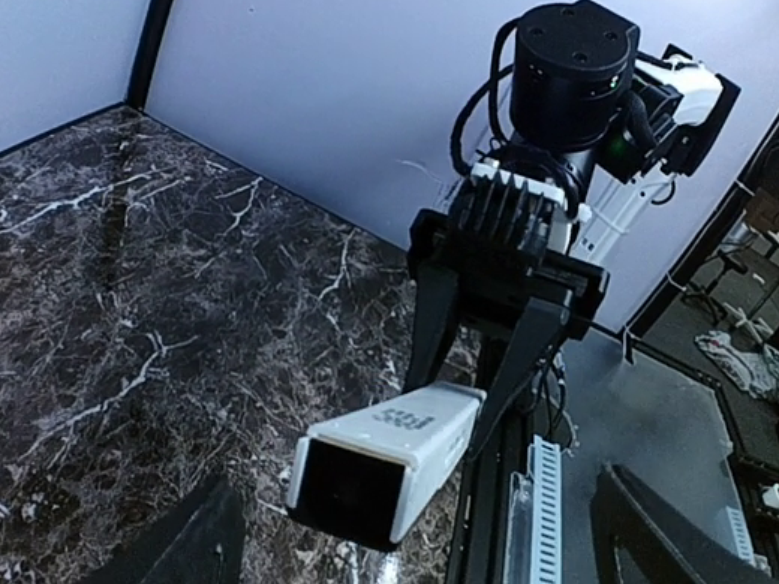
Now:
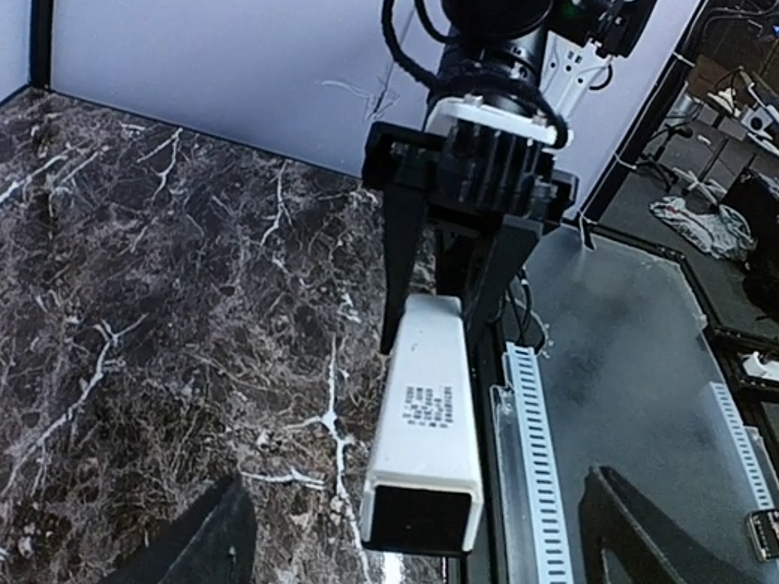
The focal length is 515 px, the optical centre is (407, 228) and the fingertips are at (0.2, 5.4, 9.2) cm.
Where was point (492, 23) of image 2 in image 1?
[552, 130]
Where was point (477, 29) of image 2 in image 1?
[537, 135]
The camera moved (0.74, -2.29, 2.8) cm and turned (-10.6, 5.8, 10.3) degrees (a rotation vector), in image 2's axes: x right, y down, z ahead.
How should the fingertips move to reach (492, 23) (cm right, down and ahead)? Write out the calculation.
Match in image 1: (552, 130)
Lens distortion: too large to triangulate
Depth by eye ≈ 22.0 cm
Right of the camera ≈ 3.9 cm
Down from the camera ≈ -9.3 cm
Offset = (right, down, depth) − fingertips = (3.9, -9.3, 22.0) − (0.2, 5.4, 9.2) = (3.7, -14.7, 12.8) cm
Would closing now pinch that exact spot? no
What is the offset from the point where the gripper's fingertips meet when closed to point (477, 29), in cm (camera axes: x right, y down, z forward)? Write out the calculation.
Match in image 1: (537, 135)
Lens distortion: too large to triangulate
Depth by eye ≈ 22.6 cm
Right of the camera ≈ 3.2 cm
Down from the camera ≈ -9.3 cm
Offset = (right, down, depth) − fingertips = (3.2, -9.3, 22.6) − (0.2, 5.4, 9.2) = (3.0, -14.7, 13.4) cm
Would closing now pinch that exact spot? no
